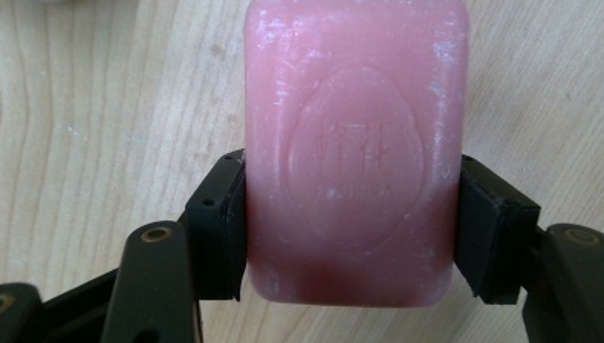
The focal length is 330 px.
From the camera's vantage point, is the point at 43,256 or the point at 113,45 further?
the point at 43,256

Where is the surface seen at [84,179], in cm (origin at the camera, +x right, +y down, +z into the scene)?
(-8.5, 0.3, 13.1)

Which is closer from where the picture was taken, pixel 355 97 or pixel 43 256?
pixel 355 97

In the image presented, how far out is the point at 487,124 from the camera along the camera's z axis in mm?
118

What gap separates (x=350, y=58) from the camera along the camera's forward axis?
0.223ft

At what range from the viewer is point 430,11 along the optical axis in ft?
0.216

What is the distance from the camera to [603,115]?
116 mm

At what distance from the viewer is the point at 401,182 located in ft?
0.239

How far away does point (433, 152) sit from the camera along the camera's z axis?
0.072 m

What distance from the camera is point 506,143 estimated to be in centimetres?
12.0

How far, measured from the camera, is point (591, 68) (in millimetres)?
111

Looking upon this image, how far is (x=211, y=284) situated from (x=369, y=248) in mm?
36

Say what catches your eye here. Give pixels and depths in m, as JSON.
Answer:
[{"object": "pink soap bar", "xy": [355, 146], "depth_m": 0.072}]

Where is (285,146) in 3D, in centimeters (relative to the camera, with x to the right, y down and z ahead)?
(-0.4, -0.6, 7.3)

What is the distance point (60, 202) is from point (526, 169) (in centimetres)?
18.4

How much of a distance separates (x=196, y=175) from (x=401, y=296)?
0.283 feet

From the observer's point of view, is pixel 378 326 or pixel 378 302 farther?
pixel 378 326
